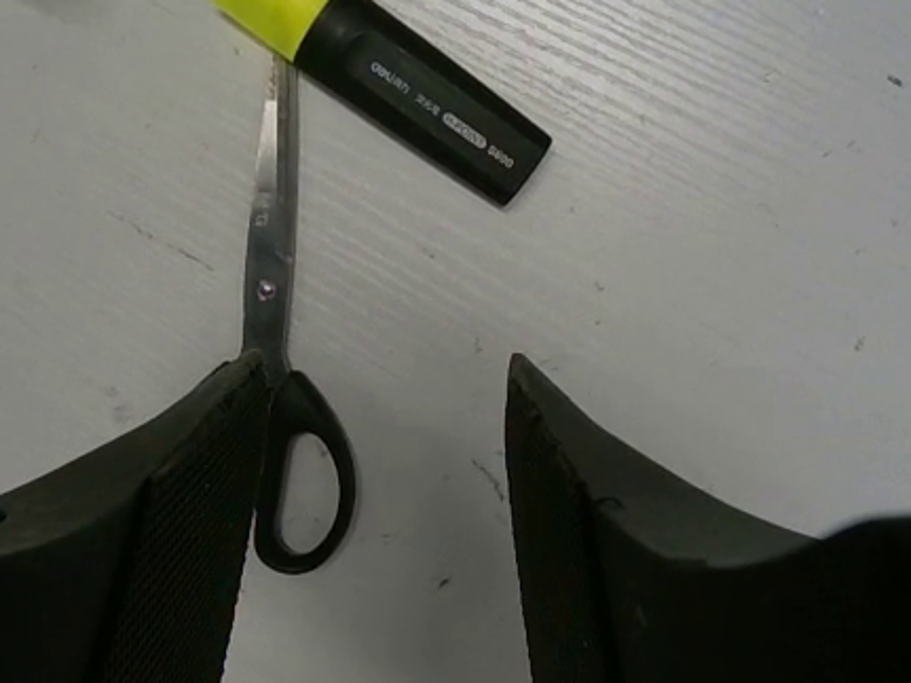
> The scissors @ (275, 309): nearer than 200mm to the end effector's fingertips? Answer in JSON.
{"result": true}
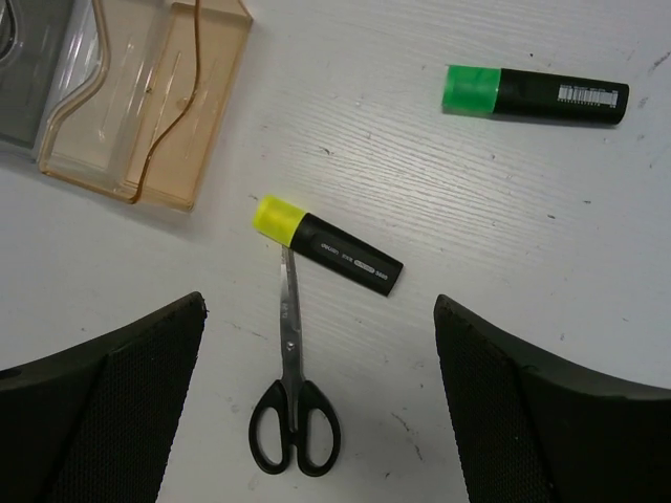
> The yellow-capped marker @ (330, 252): nearer than 210mm to the end effector's fingertips? Answer in JSON.
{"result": true}
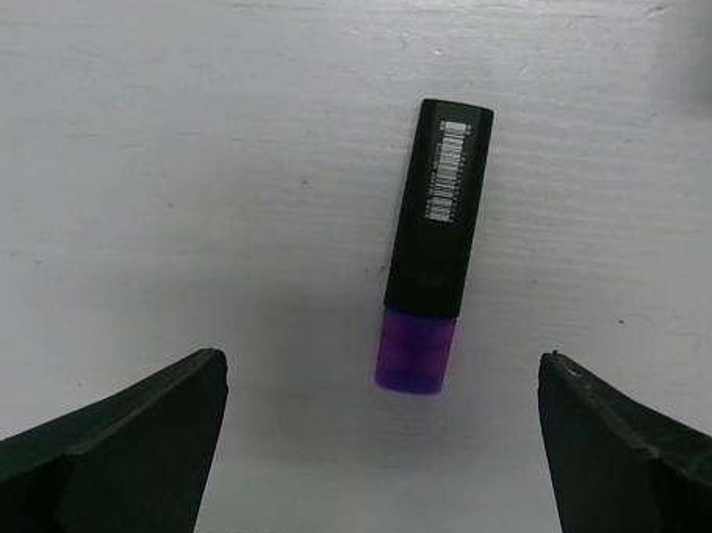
> The purple-capped marker @ (431, 247): nearer than 30mm to the end effector's fingertips? Answer in JSON.
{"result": false}
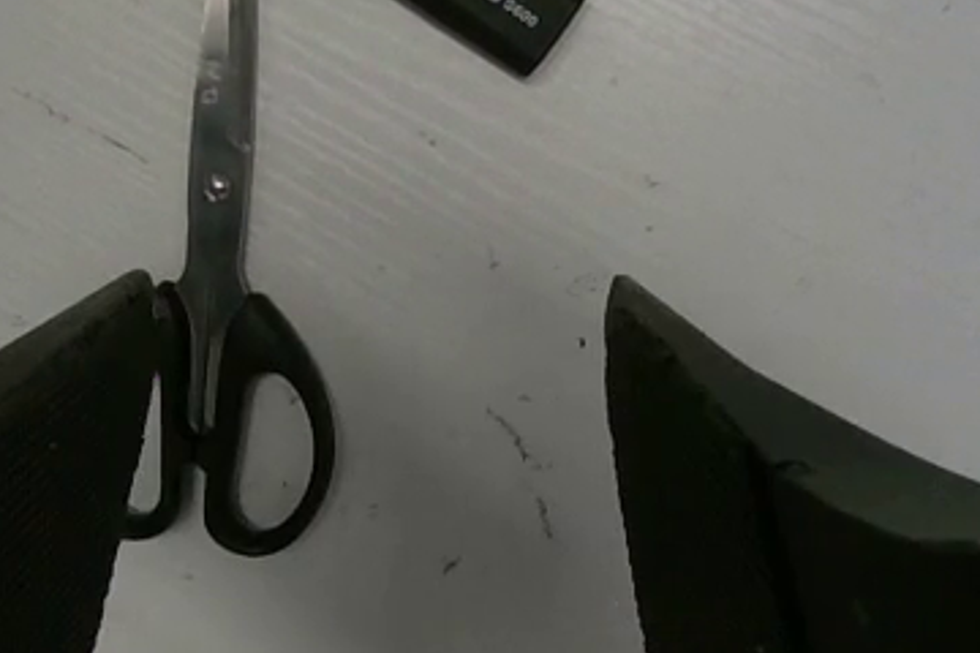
> The black-handled scissors @ (219, 248): nearer than 200mm to the end effector's fingertips? Answer in JSON.
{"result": true}
